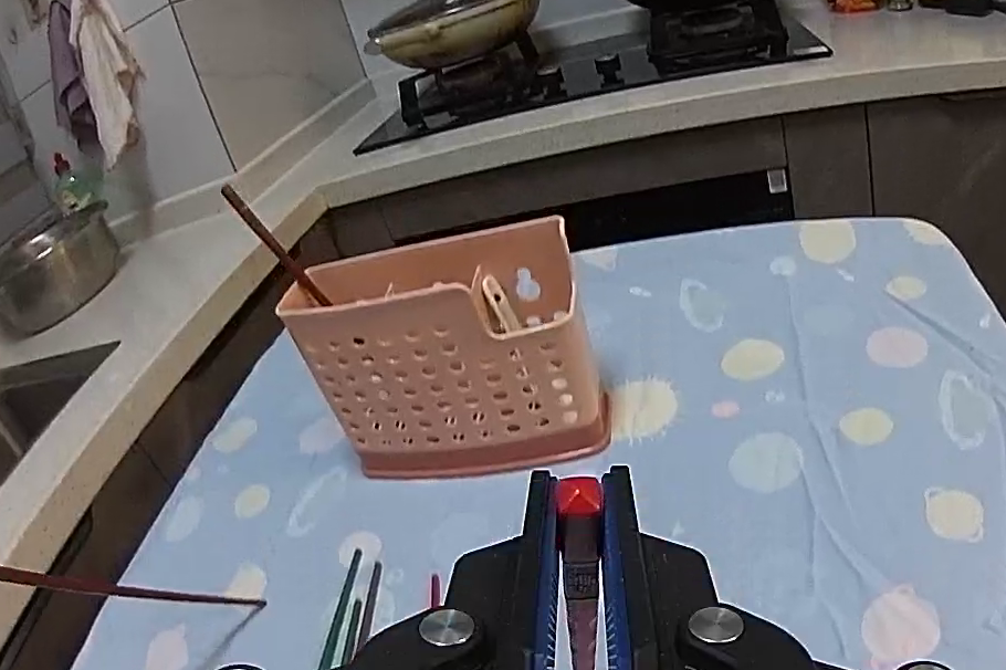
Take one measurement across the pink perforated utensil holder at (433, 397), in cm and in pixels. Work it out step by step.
Real size ≈ 15.7 cm
Opposite edges: (418, 244), (467, 475)
Size in the image = √((467 - 418)² + (475 - 244)²) = 236 px
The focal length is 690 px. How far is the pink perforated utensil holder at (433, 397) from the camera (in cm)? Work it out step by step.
Depth = focal length × real size / size in the image = 690 × 15.7 / 236 = 45.9 cm
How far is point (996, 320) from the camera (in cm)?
44.9
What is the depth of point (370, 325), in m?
0.39
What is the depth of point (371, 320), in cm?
39.0
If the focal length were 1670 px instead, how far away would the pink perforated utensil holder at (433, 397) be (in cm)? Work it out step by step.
Depth = focal length × real size / size in the image = 1670 × 15.7 / 236 = 111.1 cm
